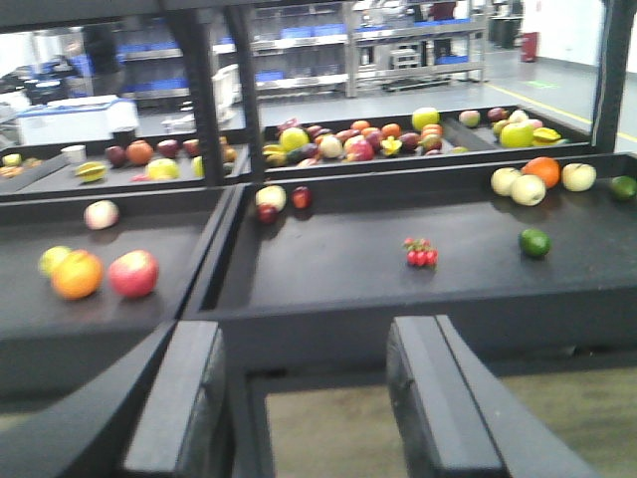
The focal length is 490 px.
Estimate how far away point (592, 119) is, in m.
1.469
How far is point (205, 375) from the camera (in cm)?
10.0
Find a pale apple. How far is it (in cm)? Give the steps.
Pixel: (578, 176)
Edge pixels: (578, 163), (578, 191)
Span in the image = 191 - 163 = 28 px
Physical span ≈ 7.5 cm
Depth = focal length × physical span / span in the image = 490 × 7.5 / 28 = 131.2 cm
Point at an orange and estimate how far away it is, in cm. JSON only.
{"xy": [542, 166], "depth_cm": 135.6}
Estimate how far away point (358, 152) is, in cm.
166.6
